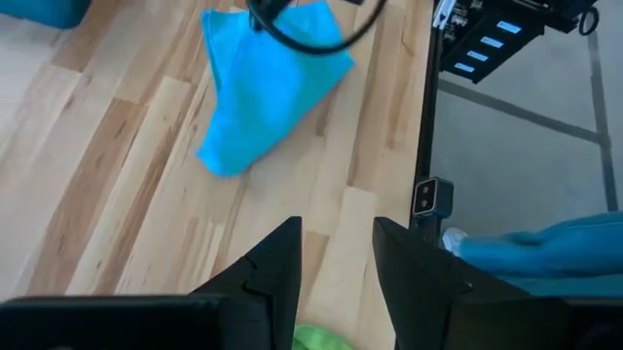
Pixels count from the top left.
How much is the distance from the surface at column 226, row 137 to the surface at column 432, row 214, in millimeters? Just the number.
262

the depth at the surface at column 33, row 97, in millimeters? Just the number.
362

Is the surface at column 502, row 27 further away from the camera than the surface at column 177, row 201?
yep

what depth is the surface at column 432, row 214 at
Answer in millimeters. Just the number.
380

In three-dimensional space, how far apart are the surface at column 235, row 79 and the surface at column 502, row 27, in millimeters? Just the number.
539

